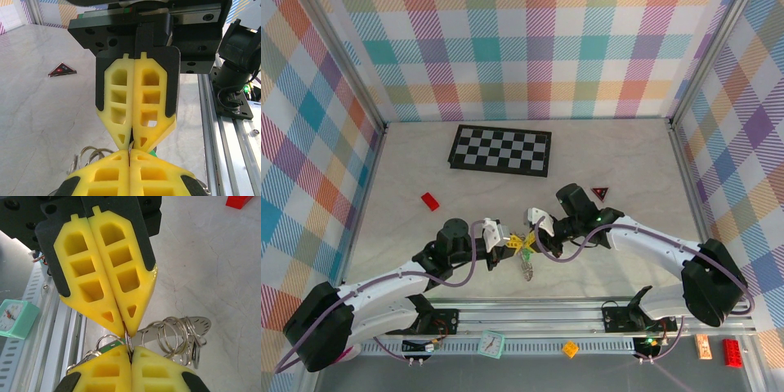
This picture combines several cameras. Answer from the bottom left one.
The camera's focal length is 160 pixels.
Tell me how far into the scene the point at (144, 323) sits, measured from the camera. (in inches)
9.7 in
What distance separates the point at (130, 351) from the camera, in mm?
82 mm
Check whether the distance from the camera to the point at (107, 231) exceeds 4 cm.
yes
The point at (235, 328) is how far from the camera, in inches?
8.5 in
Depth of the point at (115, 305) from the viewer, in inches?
3.2 in
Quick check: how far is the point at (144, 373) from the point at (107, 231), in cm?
6.9 cm
